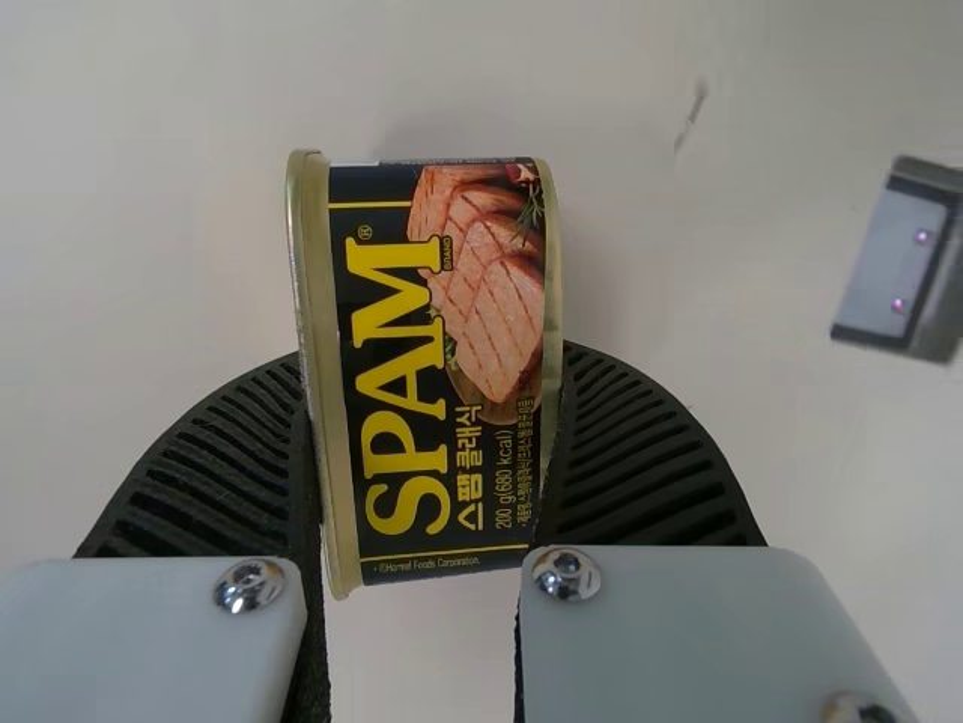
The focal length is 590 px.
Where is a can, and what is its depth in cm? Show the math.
Position in the image: (426, 264)
Edge pixels: (417, 161), (450, 574)
Size in the image = √((450 - 417)² + (574 - 161)²) = 414 px
Actual size ≈ 7.6 cm
Depth = focal length × actual size / size in the image = 590 × 7.6 / 414 = 10.8 cm
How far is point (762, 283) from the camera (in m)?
0.19
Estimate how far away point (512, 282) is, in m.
0.10
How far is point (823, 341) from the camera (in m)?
0.20
